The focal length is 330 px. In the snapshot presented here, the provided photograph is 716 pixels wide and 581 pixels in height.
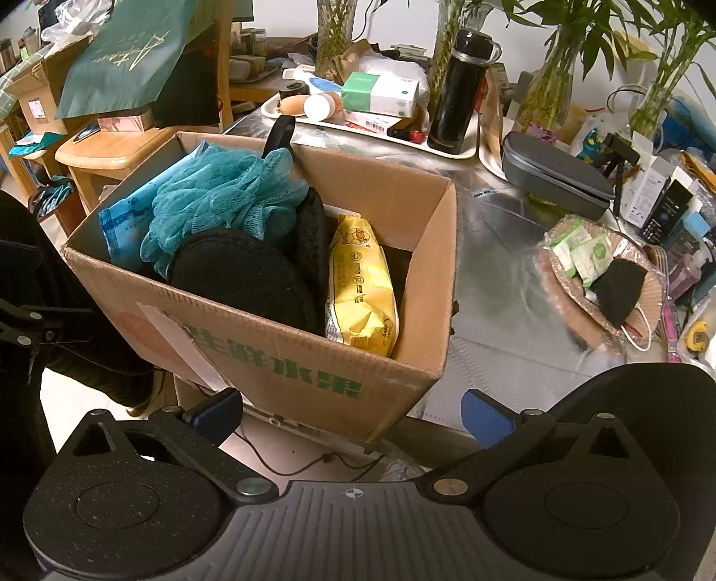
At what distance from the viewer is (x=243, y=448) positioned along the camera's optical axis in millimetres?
677

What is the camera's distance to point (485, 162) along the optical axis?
53.3 centimetres

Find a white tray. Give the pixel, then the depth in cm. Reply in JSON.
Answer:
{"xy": [371, 135], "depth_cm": 53.8}

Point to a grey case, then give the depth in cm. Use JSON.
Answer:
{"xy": [555, 179], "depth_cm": 43.6}

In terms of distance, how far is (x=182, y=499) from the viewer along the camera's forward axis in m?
0.048

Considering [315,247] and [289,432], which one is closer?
[315,247]

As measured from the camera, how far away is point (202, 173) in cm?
19.3

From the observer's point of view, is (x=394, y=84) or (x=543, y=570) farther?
(x=394, y=84)

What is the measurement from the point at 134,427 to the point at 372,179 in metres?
0.237

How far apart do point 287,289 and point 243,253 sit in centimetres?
3.6

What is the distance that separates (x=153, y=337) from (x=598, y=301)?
0.521m

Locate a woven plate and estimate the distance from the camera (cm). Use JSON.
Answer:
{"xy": [582, 304], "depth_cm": 38.0}

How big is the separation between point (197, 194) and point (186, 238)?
0.099 feet

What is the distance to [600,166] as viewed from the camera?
517 millimetres

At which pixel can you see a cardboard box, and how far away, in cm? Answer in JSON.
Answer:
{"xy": [278, 358], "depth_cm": 16.2}

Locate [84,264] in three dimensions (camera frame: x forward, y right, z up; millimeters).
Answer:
(164, -174, 30)

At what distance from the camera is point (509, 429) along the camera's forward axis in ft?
0.299

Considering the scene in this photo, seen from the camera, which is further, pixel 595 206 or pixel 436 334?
pixel 595 206

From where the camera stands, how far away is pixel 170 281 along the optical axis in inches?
8.92

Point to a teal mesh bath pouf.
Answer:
(219, 197)

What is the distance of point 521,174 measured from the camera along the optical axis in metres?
0.456

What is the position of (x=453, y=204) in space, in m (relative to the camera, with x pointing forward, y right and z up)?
(0.222, 0.069, 0.076)

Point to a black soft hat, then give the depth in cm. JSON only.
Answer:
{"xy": [242, 273], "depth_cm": 20.2}
